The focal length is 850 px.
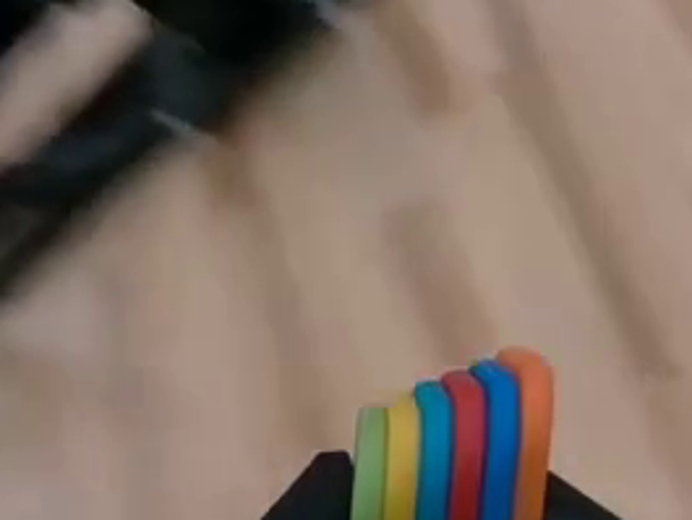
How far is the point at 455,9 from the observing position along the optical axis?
0.403 m

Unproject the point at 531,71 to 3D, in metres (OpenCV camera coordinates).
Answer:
(0.078, -0.078, 0.367)

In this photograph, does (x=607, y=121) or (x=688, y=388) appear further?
(x=607, y=121)

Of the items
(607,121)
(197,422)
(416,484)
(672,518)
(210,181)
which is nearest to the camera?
(416,484)

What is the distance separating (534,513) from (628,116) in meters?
0.276

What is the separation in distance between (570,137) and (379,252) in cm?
9.8

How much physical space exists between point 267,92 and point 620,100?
201mm

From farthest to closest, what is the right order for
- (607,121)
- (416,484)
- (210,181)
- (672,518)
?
(210,181)
(607,121)
(672,518)
(416,484)

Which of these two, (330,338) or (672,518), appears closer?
(672,518)

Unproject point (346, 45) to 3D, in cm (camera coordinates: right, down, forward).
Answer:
(0.0, -10.7, 44.1)

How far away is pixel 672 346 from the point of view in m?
0.295

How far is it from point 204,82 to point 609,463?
29.9cm

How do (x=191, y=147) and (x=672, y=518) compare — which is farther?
(x=191, y=147)

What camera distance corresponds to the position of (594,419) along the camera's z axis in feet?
0.998

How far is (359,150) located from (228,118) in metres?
0.102

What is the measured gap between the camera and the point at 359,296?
389 millimetres

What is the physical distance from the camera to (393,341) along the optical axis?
0.371 m

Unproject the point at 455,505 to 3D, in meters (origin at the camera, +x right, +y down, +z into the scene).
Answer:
(0.011, 0.025, 0.083)

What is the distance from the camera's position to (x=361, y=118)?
0.420m

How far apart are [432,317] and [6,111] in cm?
43.3

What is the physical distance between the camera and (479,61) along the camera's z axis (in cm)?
38.5

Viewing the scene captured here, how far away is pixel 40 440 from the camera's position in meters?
0.512

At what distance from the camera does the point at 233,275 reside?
1.460 feet
